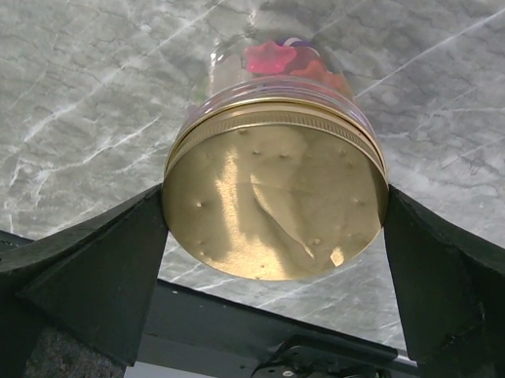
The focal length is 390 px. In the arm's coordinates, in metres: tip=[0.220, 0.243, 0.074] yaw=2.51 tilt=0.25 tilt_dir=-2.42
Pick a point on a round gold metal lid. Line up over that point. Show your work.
Round gold metal lid: at (276, 188)
Going straight down, the gripper lands at: (275, 195)
Offset right in the image: about 0.000 m
Offset up in the image: about 0.016 m
Image right, in the arm's axes = (cos(yaw), sin(yaw)) = (cos(2.51), sin(2.51)) = (-0.807, 0.590)
Image up, in the arm's axes = (-sin(yaw), cos(yaw)) = (-0.590, -0.807)
Move = offset right * image right + offset up * image up = 0.000 * (-0.807, 0.590) + 0.016 * (-0.590, -0.807) = (-0.009, -0.013) m
Target = tip + move = (0.220, 0.243) + (-0.009, -0.013) = (0.211, 0.230) m
Length of the move = sqrt((-0.009)^2 + (-0.013)^2) = 0.016 m
Lined up before the move (within 0.02 m)? 0.016 < 0.02, so yes
